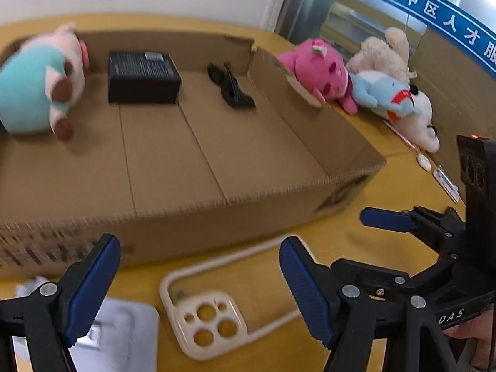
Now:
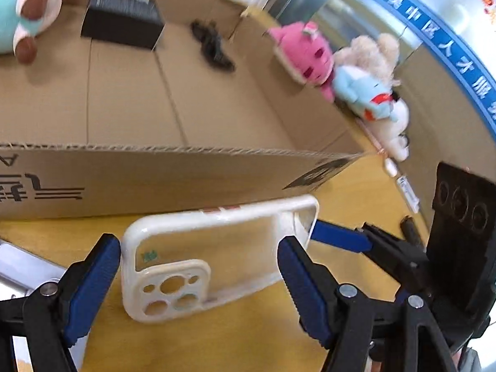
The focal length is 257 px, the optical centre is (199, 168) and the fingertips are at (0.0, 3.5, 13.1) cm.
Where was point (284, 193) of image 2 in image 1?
[316, 215]
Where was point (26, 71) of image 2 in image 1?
[67, 145]
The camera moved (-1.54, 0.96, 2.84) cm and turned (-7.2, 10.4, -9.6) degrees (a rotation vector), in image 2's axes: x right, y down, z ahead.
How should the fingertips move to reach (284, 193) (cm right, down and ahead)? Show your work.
Match in image 1: (316, 215)
Lens distortion: too large to triangulate
Estimated depth ≈ 24.4 cm
Right of the camera ≈ 8.5 cm
Down from the camera ≈ 2.5 cm
From the fingertips = (right, down, depth) − fingertips = (8.5, 2.5, 24.4) − (0.0, 3.5, 13.1) = (8.5, -1.0, 11.3) cm
Between the fingers? no
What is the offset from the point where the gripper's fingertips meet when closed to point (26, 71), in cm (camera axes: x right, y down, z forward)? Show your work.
Match in image 1: (67, 145)
Lens distortion: too large to triangulate
Estimated depth ≈ 19.5 cm
Right of the camera ≈ -16.7 cm
Down from the camera ≈ -9.4 cm
From the fingertips = (right, down, depth) − fingertips = (-16.7, -9.4, 19.5) − (0.0, 3.5, 13.1) = (-16.7, -12.9, 6.4) cm
Between the fingers? no
